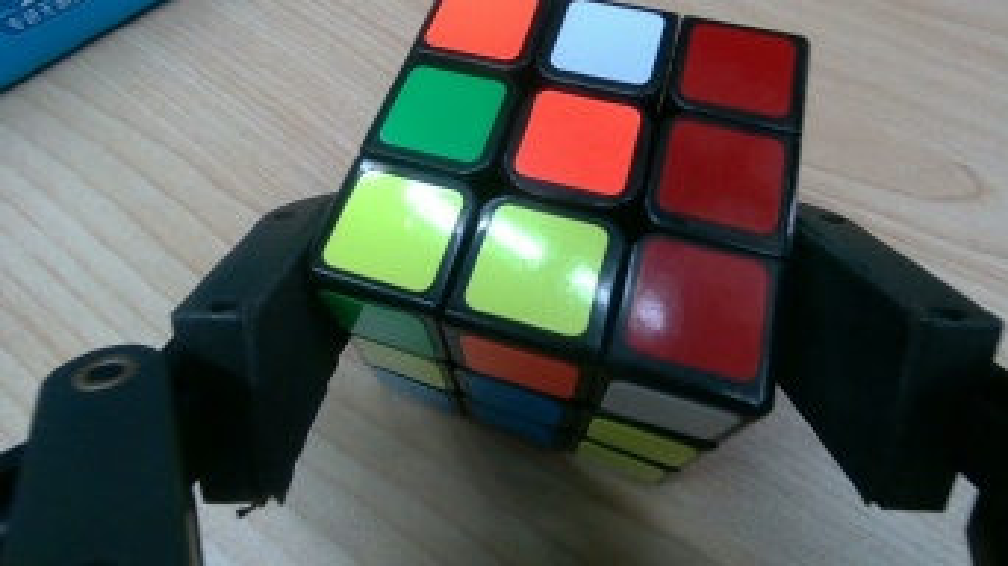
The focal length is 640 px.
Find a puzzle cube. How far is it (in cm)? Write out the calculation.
Position in the image: (555, 243)
Endpoints: (343, 185), (783, 270)
Apparent size = sqrt((783 - 343)**2 + (270 - 185)**2) = 448 px
Real size ~ 5.1 cm
Distance from the camera = focal length * real size / apparent size = 640 * 5.1 / 448 = 7.3 cm
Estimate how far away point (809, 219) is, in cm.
8.4
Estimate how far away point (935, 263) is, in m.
0.132
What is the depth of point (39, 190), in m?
0.155
